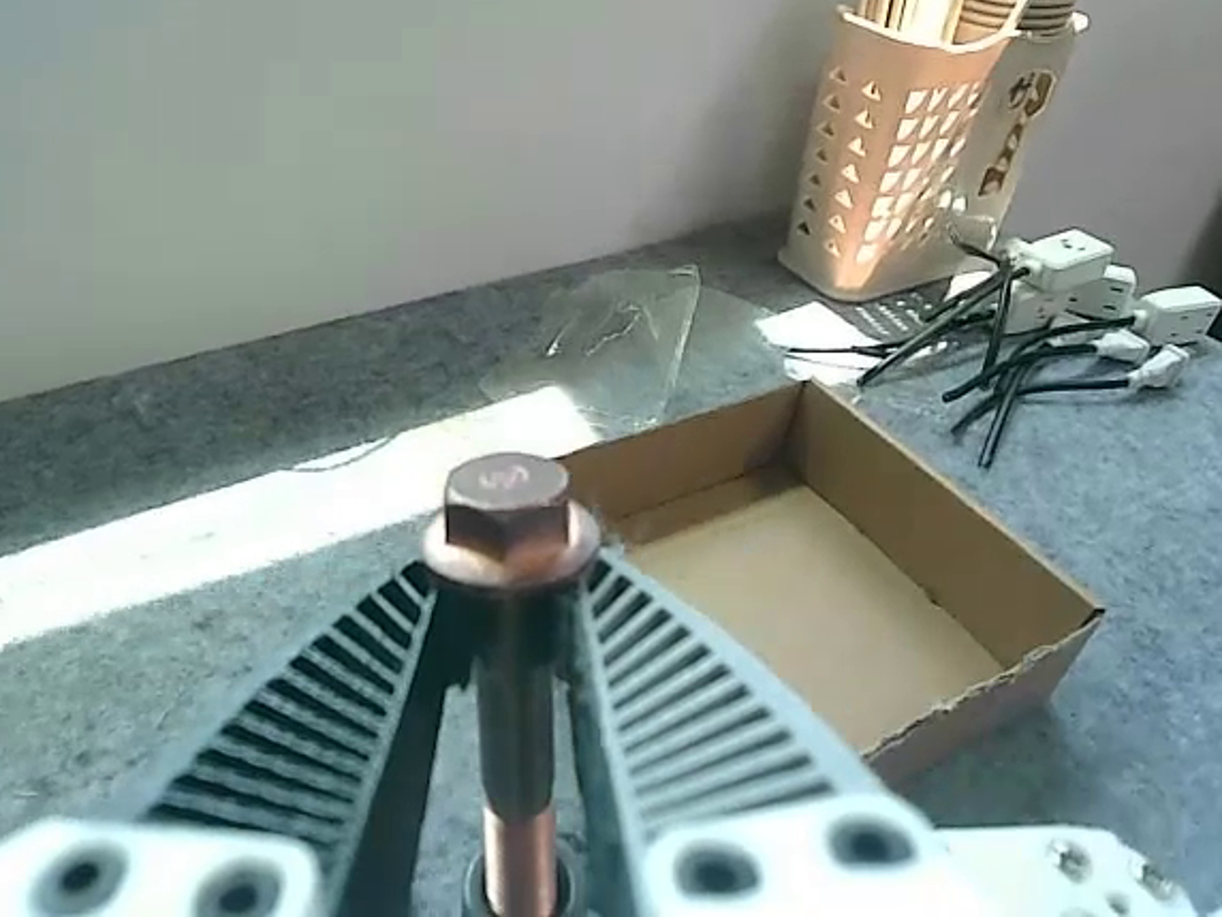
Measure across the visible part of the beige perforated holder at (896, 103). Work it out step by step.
Physical size ≈ 15.5 cm
Edges: (860, 299), (919, 43)
Apparent size = √((919 - 860)² + (299 - 43)²) = 263 px
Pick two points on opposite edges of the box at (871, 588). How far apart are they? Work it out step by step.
Physical size ≈ 16.3 cm
Edges: (680, 424), (1017, 713)
Apparent size = √((1017 - 680)² + (713 - 424)²) = 444 px
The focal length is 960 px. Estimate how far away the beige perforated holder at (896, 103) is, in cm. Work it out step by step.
Distance from the camera = focal length × physical size / apparent size = 960 × 15.5 / 263 = 56.6 cm
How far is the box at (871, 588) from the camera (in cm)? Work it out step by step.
Distance from the camera = focal length × physical size / apparent size = 960 × 16.3 / 444 = 35.2 cm
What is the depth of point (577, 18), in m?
0.514
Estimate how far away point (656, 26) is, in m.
0.544
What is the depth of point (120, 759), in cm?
31.7
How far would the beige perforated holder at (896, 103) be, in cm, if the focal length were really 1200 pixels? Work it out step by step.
Distance from the camera = focal length × physical size / apparent size = 1200 × 15.5 / 263 = 70.7 cm
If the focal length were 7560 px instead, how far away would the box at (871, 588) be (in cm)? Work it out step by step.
Distance from the camera = focal length × physical size / apparent size = 7560 × 16.3 / 444 = 277.5 cm
